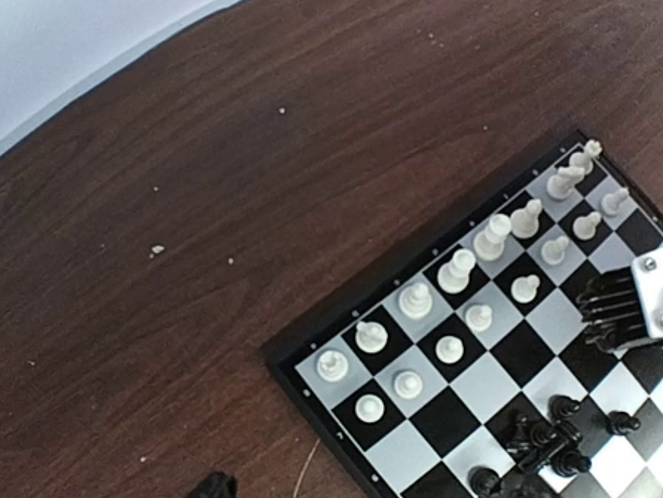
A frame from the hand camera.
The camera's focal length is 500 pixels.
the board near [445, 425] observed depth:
27.2cm
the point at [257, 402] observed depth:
29.8cm
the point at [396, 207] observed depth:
33.8cm
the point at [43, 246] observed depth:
34.3cm
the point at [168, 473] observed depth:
28.5cm
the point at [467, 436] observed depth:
26.9cm
